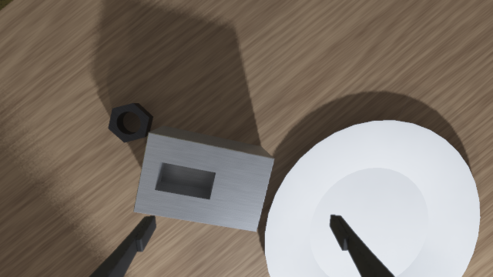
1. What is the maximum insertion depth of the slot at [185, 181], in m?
0.024
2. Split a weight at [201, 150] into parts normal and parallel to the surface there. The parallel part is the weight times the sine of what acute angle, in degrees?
0
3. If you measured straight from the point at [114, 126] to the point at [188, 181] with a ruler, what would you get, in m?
0.083
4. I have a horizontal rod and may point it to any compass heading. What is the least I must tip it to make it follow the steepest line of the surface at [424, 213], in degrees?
0
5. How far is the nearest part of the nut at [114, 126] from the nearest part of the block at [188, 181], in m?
0.011
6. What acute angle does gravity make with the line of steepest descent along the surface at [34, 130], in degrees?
90
